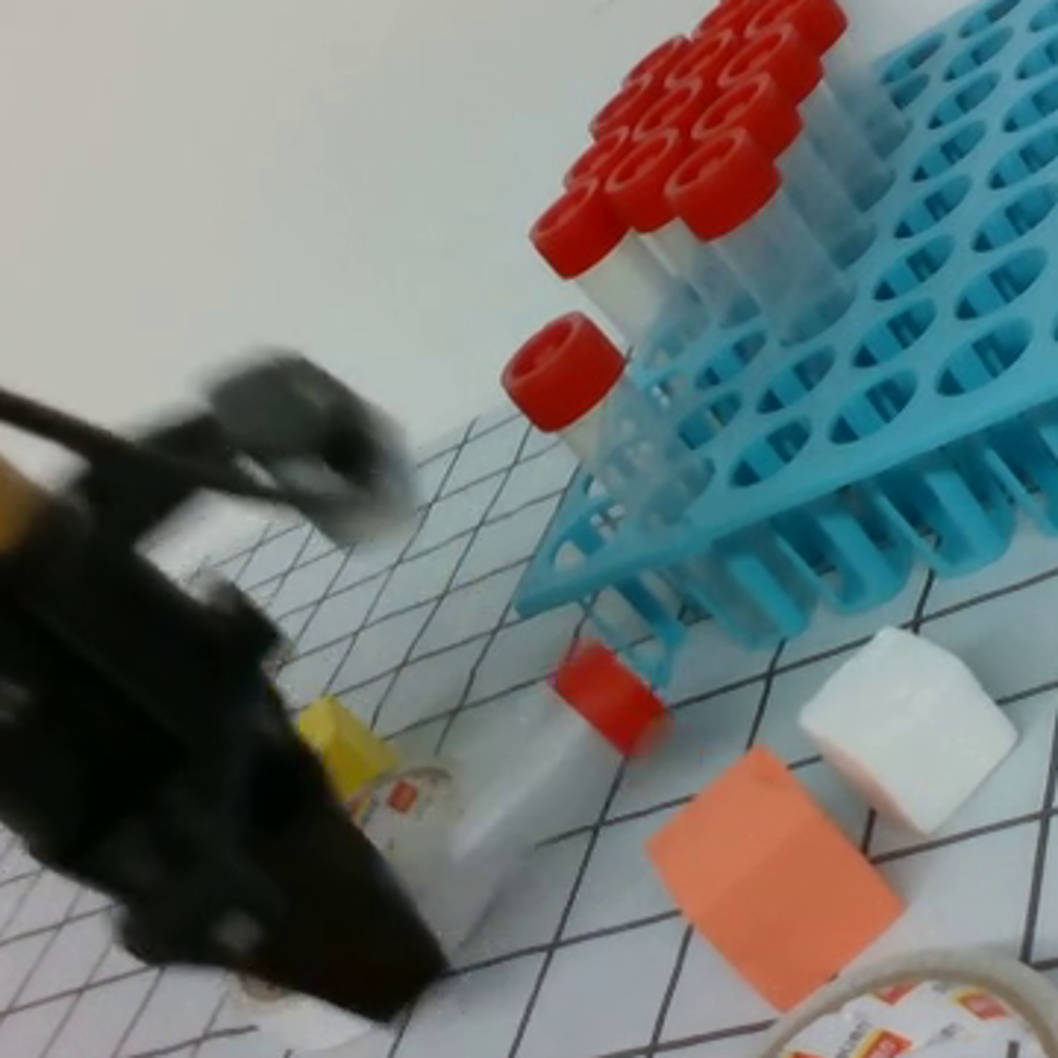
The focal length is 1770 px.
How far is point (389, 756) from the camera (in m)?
0.582
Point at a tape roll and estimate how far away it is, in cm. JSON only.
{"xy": [918, 1000], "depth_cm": 34.7}
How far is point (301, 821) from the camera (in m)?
0.414
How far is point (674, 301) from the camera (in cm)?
56.2
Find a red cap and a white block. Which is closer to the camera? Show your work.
Red cap: pixel (565, 365), depth ≈ 45.2 cm
White block: pixel (900, 718), depth ≈ 39.7 cm
Comparison: 39.7 < 45.2
Closer to the camera: white block
